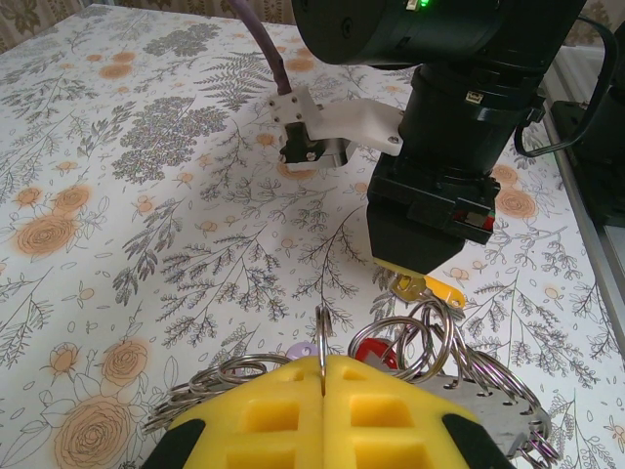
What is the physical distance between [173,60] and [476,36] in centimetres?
48.3

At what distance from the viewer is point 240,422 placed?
0.067 meters

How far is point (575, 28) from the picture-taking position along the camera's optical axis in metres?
0.574

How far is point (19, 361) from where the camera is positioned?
0.235 meters

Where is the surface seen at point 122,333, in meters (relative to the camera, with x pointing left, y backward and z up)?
(0.127, -0.249, -0.065)

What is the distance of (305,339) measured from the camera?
25.0cm

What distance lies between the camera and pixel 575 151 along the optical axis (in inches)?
15.06

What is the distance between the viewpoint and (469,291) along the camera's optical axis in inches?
10.99

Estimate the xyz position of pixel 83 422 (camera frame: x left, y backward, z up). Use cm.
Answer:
(13.2, -21.3, -10.6)

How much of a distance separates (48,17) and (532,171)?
753 mm

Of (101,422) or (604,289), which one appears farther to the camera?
(604,289)

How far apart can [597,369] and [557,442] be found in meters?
0.061

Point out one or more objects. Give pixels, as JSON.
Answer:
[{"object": "purple cable", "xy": [266, 44]}]

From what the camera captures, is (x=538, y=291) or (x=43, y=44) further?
(x=43, y=44)

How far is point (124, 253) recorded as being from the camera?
29.3 centimetres

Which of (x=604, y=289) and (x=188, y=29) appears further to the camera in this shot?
(x=188, y=29)

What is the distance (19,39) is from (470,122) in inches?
27.64

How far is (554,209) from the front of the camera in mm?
340
